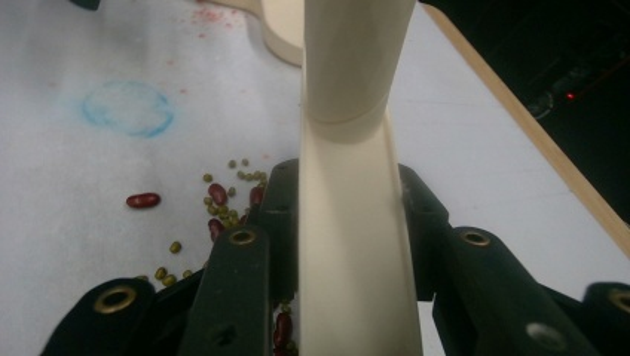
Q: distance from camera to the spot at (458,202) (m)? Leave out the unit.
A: 0.253
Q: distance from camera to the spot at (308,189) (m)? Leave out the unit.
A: 0.087
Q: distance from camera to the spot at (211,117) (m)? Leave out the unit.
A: 0.212
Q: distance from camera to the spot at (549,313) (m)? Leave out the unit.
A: 0.051
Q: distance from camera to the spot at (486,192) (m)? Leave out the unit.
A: 0.274
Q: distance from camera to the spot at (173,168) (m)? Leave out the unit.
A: 0.180
